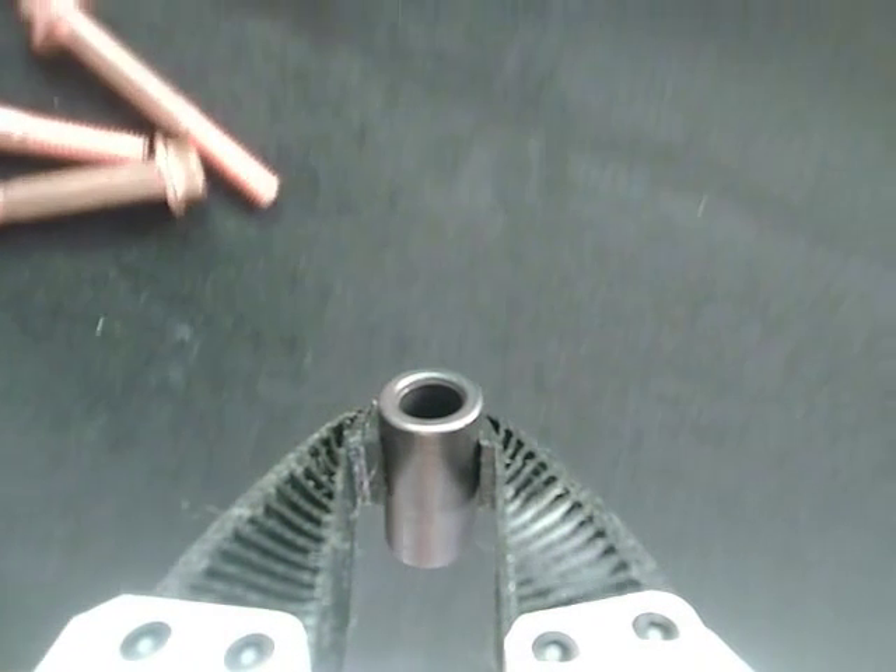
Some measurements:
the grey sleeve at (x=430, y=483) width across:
18mm
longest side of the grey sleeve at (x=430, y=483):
41mm
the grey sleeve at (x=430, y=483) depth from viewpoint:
120mm
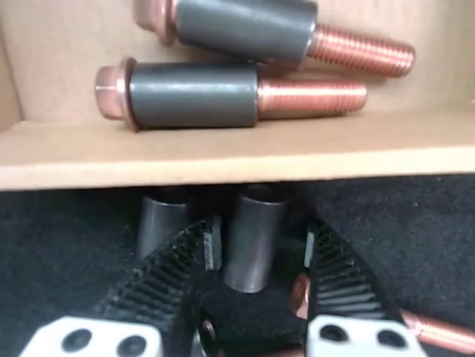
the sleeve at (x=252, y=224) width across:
17mm
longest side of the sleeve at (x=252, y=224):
40mm
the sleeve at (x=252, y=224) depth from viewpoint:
116mm
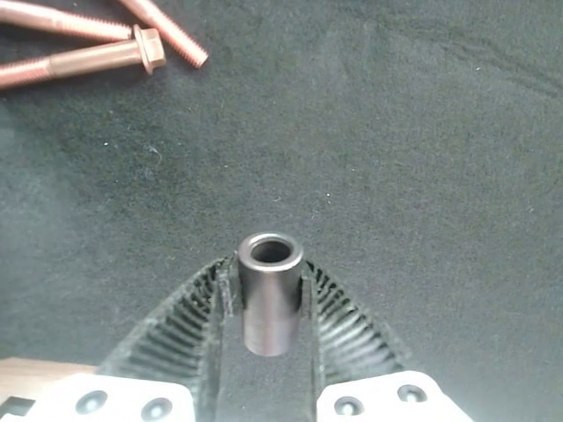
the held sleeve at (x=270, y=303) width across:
18mm
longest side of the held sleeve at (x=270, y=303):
42mm
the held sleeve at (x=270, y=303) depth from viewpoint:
121mm
